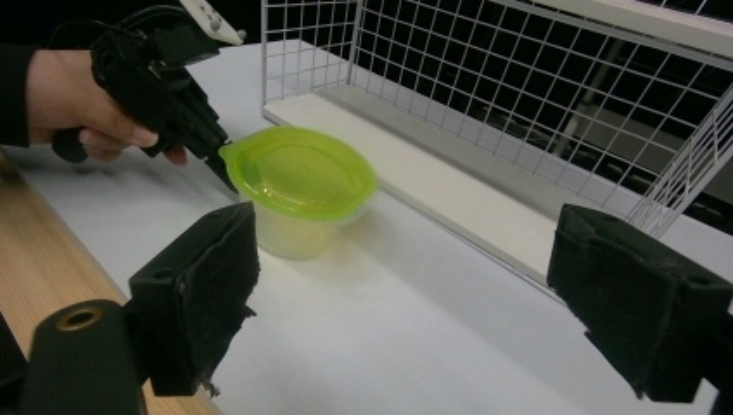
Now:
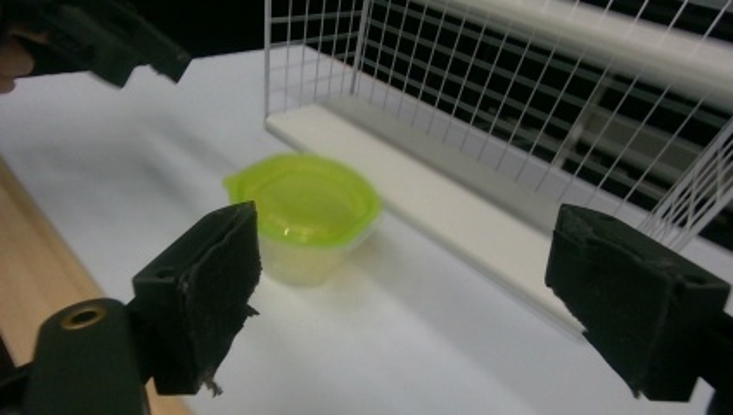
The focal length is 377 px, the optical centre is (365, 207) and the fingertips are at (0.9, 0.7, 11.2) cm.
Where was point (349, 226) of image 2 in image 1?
[345, 202]
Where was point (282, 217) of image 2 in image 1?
[279, 190]
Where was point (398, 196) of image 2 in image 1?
[395, 177]
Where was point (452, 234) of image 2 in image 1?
[449, 213]
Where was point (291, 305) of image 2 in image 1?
[286, 277]
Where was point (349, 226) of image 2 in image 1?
[345, 202]
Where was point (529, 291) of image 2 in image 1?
[525, 265]
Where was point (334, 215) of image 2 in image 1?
[330, 190]
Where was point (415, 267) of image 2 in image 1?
[412, 242]
